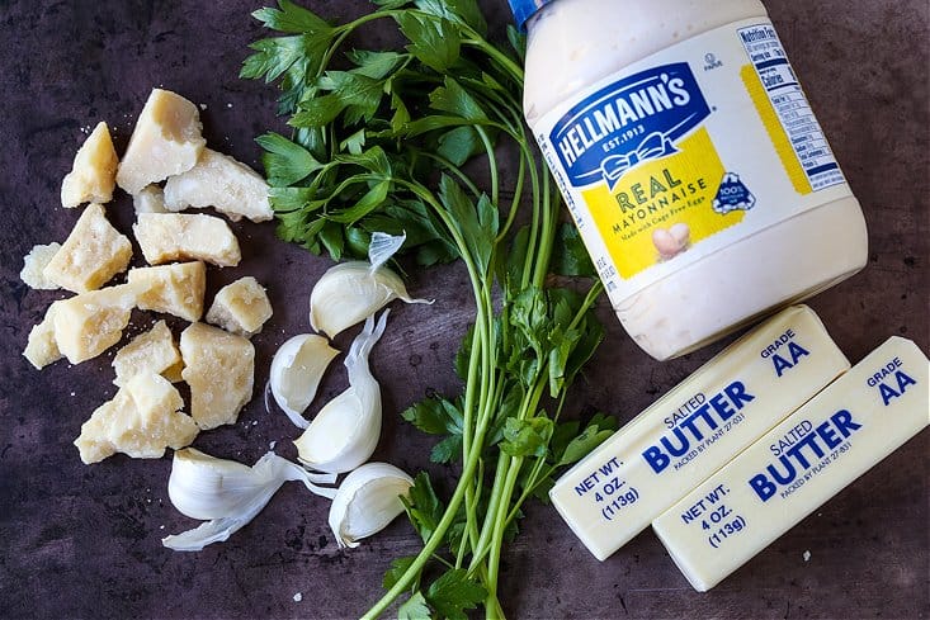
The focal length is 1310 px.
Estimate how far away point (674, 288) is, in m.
0.446
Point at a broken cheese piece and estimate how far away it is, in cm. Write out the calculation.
Pixel: (137, 422)
Endpoints: (75, 445), (183, 406)
Size in pixels = √((183 − 75)² + (445 − 406)²) = 115 px
Physical size ≈ 4.6 cm
Distance from the camera = focal length × physical size ÷ size in pixels = 1310 × 4.6 ÷ 115 = 52.4 cm
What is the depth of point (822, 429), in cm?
48.5
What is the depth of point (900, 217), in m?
0.526
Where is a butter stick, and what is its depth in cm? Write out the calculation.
Pixel: (697, 430)
Endpoints: (572, 526), (824, 329)
Size in pixels = √((824 − 572)² + (526 − 329)²) = 320 px
Physical size ≈ 11.9 cm
Distance from the camera = focal length × physical size ÷ size in pixels = 1310 × 11.9 ÷ 320 = 48.7 cm
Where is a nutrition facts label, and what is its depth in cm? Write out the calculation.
Pixel: (791, 105)
Endpoints: (753, 25), (830, 185)
Size in pixels = √((830 − 753)² + (185 − 25)²) = 178 px
Physical size ≈ 6.1 cm
Distance from the camera = focal length × physical size ÷ size in pixels = 1310 × 6.1 ÷ 178 = 44.9 cm
